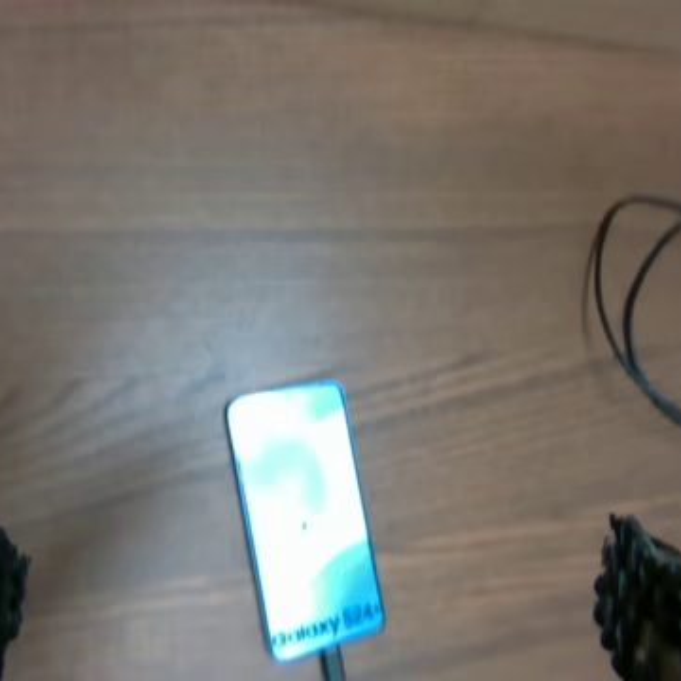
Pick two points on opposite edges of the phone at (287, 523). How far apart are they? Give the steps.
Physical size ≈ 7.4 cm
Endpoints: (246, 531), (363, 510)
Size in the image = sqrt((363 - 246)^2 + (531 - 510)^2) = 119 px
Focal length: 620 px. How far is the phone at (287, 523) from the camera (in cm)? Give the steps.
Depth = focal length * physical size / size in the image = 620 * 7.4 / 119 = 38.6 cm
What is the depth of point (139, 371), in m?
0.36
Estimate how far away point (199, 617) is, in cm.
35.7
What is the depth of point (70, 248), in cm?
36.1
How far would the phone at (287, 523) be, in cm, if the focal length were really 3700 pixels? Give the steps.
Depth = focal length * physical size / size in the image = 3700 * 7.4 / 119 = 230.1 cm
